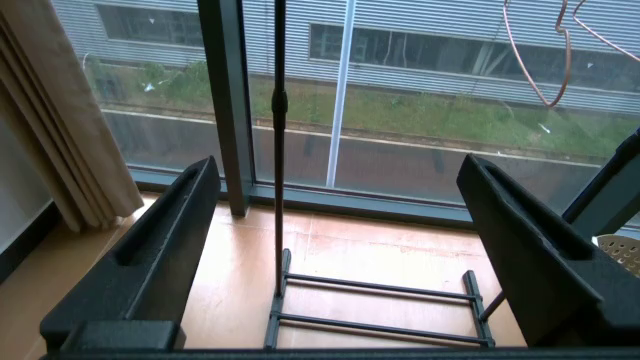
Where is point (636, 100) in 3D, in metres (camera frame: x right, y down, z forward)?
(1.115, -0.269, 1.126)

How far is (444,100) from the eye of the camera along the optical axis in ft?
3.92

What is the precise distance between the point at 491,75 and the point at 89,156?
145.6cm

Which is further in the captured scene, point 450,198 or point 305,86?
point 450,198

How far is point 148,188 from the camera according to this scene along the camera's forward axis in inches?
61.34

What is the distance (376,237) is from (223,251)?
66.1 centimetres

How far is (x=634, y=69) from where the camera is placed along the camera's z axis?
1060mm

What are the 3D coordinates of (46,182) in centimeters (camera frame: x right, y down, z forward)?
(-102.3, 1.8, 122.7)

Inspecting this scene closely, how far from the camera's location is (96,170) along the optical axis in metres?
1.23

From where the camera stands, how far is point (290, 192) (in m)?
1.52

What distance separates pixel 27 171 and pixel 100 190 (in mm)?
277

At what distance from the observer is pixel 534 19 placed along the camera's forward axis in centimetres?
98.9

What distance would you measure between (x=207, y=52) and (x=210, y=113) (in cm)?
41.0

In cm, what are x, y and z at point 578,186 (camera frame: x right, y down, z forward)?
(114.3, 3.7, 140.4)

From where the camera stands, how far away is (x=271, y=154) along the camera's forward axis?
4.741 feet

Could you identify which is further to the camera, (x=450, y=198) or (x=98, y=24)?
(x=450, y=198)

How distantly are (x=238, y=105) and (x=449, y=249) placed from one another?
107.2cm

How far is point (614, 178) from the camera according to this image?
1.27 m

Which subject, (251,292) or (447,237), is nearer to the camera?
(251,292)

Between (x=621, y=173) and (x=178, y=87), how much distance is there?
69.22 inches

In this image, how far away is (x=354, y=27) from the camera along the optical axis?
1061 mm
